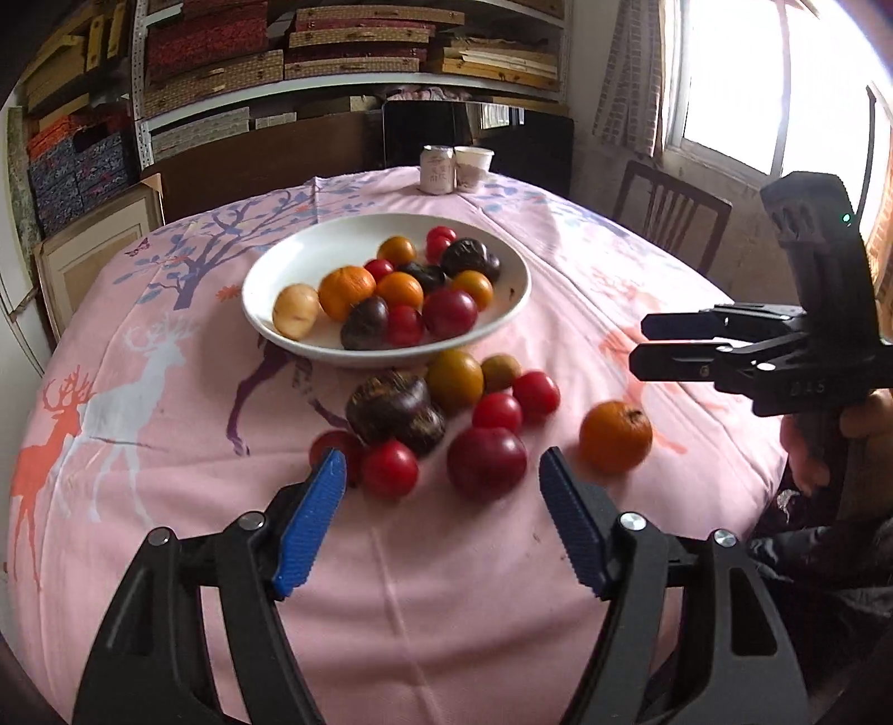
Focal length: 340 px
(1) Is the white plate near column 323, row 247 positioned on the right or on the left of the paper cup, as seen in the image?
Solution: left
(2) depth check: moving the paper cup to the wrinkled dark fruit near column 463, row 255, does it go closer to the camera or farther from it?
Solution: closer
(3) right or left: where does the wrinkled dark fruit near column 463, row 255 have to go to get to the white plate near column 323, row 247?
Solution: left
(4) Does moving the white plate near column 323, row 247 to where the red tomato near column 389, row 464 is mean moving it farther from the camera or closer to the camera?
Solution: closer
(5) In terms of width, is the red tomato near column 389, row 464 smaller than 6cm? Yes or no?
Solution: yes
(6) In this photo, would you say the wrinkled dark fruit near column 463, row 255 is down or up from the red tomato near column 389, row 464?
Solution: up
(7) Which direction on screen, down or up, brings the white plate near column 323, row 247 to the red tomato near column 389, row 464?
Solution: down
